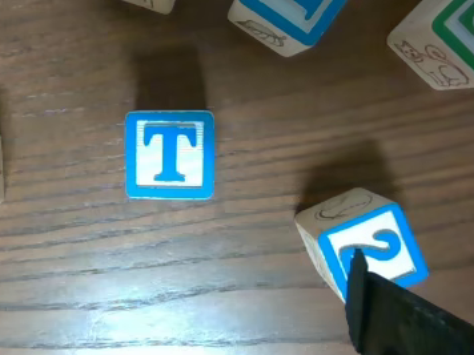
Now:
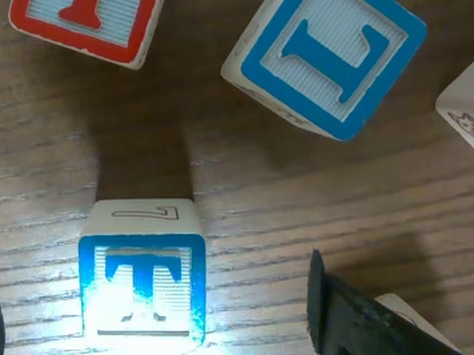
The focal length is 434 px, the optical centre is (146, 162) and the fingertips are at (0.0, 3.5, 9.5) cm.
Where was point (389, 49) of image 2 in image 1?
out of view
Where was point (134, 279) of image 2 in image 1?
[163, 146]
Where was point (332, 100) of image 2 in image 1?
[300, 18]
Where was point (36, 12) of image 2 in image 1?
out of view
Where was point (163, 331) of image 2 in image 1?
[183, 186]
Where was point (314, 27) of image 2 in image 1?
out of view
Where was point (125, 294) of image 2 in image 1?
[157, 157]
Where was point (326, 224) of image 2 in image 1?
[308, 132]
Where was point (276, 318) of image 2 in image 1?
[268, 206]
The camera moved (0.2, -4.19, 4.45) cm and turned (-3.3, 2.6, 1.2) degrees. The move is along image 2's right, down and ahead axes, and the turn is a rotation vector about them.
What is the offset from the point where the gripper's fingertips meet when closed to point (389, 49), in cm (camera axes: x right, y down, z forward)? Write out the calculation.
Same point in image 1: out of view, so can't triangulate
Estimated depth ≈ 9.2 cm
Right of the camera = (x - centre x) × depth / focal length = (389 - 146) × 9.2 / 434 = 5.2 cm
Down from the camera = (y - centre y) × depth / focal length = (49 - 162) × 9.2 / 434 = -2.4 cm
From the fingertips = (right, down, depth) - fingertips = (5.2, -2.4, 9.2) - (0.0, 3.5, 9.5) = (5.2, -5.9, -0.3) cm
Between the fingers? no
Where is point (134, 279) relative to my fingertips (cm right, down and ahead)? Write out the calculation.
Same point in image 1: (163, 146)
Lens distortion: small
Corrected for the turn = (163, 146) rotated by (3.3, -2.6, -1.2) degrees = (143, 121)
Shift in y = 121 - 279 = -158 px
Pixels from centre = 121 - 162 = -41 px
Depth = (focal length × move down - pixels from centre × move ahead) / shift = (434 × (-4.19) - (-41) × 4.45) / (-158) = (-1818.46 - (-182.45)) / (-158) = -1636.01 / (-158) = 10.4 cm
Right of the camera = (x - centre x) × depth / focal length = (134 - 146) × 10.4 / 434 = -0.3 cm
Down from the camera = (y - centre y) × depth / focal length = (279 - 162) × 10.4 / 434 = 2.8 cm
From the fingertips = (right, down, depth) - fingertips = (-0.3, 2.8, 10.4) - (0.0, 3.5, 9.5) = (-0.3, -0.7, 0.9) cm
Between the fingers? maybe
